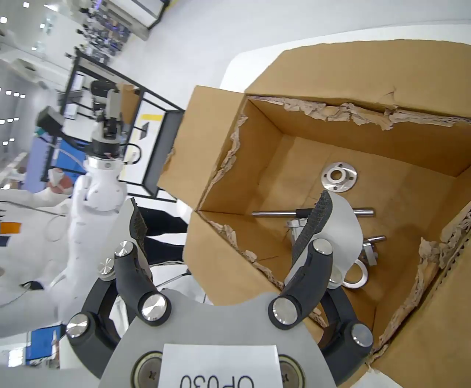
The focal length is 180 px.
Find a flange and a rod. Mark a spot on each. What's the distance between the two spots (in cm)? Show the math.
Flange: at (338, 176), depth ~ 32.4 cm
Rod: at (272, 212), depth ~ 39.0 cm
Difference in the image plane ~ 13.4 cm
Depth difference = 39.0 - 32.4 = 6.6 cm
Straight-line distance = sqrt(difference in the image plane**2 + depth difference**2) = sqrt(13.4**2 + 6.6**2) = 14.9 cm
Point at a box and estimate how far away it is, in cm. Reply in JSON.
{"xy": [368, 96], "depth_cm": 18.0}
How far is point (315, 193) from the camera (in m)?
0.346
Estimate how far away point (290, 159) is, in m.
0.390
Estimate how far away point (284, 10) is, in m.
1.293
